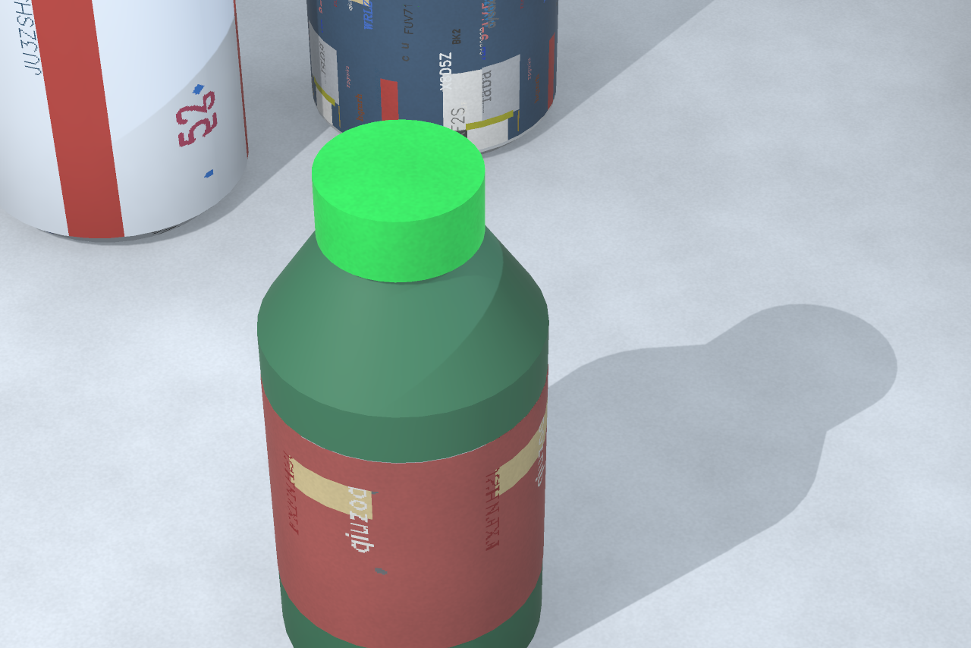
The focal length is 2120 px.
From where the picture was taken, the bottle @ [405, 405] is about 37 cm away.
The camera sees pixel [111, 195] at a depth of 51 cm.
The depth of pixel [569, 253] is 53 cm.
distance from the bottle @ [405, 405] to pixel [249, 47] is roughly 25 cm
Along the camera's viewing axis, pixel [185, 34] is 49 cm out.
